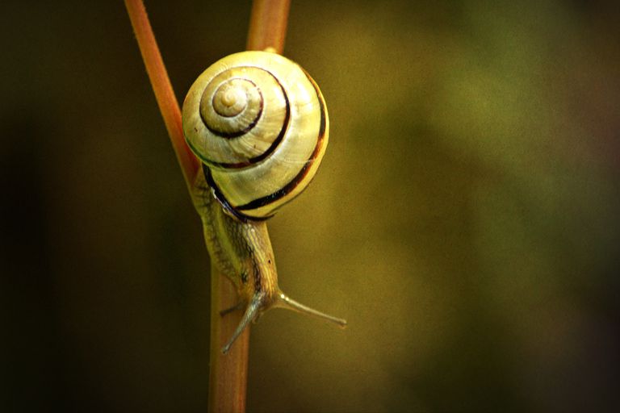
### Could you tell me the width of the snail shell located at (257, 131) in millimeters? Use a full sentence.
To grasp the snail shell located at (257, 131), the gripper must open about 18 millimeters.

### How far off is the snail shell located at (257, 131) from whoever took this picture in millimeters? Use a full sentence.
The z-distance from the camera to the snail shell located at (257, 131) is 106 millimeters.

